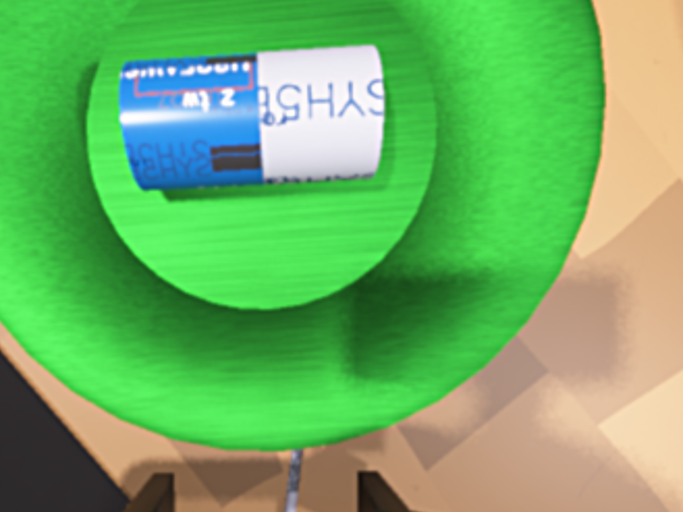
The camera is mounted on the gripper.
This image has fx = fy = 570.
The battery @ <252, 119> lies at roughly 4.4 inches from the camera.
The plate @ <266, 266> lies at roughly 5.3 inches from the camera.
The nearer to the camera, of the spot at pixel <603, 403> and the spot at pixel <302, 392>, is the spot at pixel <302, 392>.
